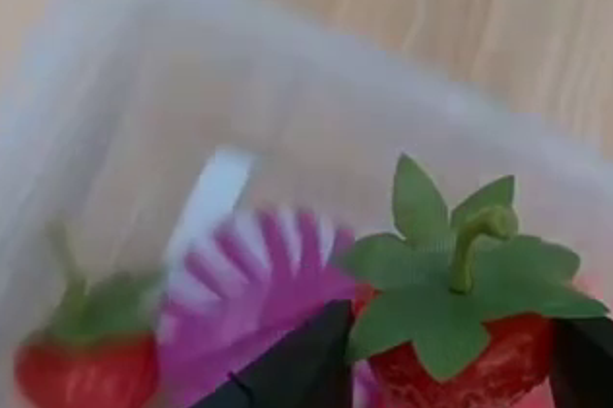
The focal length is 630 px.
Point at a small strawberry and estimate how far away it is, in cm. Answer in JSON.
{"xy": [86, 374], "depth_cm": 13.3}
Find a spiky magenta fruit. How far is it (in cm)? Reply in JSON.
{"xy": [251, 282], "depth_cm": 13.9}
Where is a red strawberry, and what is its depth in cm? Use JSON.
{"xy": [468, 366], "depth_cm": 9.2}
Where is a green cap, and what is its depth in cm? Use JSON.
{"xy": [454, 276], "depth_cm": 10.2}
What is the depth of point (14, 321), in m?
0.16
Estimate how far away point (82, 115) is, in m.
0.17
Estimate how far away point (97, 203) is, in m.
0.17
